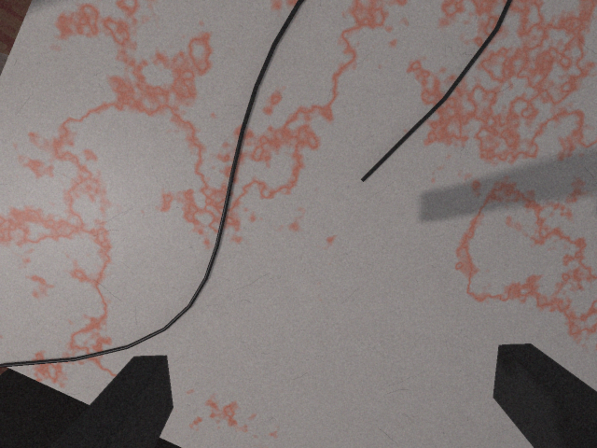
gripper centering move for the spot at [256, 78]	left by 3.7 centimeters; up by 11.7 centimeters
sideways and up-down end effector shift to the spot at [526, 441]	right by 20.2 centimeters; down by 19.3 centimeters
the spot at [357, 101] vertical offset from gripper line, tool frame	up by 10.3 centimeters
the spot at [256, 78] ahead of fingertips along the gripper's axis	15.6 centimeters
